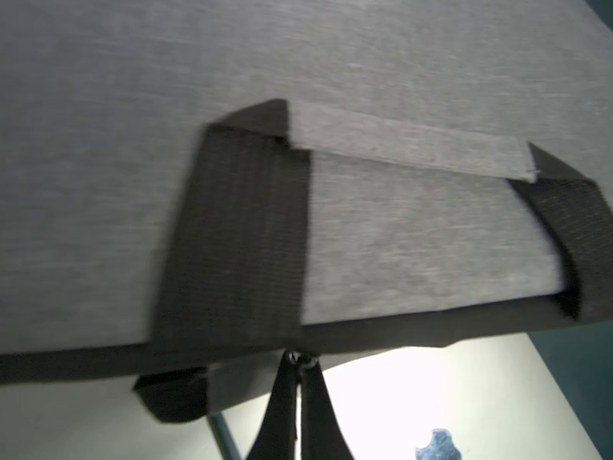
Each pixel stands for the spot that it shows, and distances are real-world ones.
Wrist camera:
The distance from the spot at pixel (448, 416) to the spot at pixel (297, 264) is 19 centimeters.
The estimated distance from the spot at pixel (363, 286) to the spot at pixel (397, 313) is 1 centimeter.
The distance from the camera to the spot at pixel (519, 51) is 13 centimeters.
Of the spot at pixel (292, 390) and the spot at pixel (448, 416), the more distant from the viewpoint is the spot at pixel (448, 416).
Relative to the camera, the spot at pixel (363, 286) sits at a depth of 7 centimeters.
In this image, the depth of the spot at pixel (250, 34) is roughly 9 centimeters.
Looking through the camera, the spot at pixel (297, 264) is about 6 centimeters away.
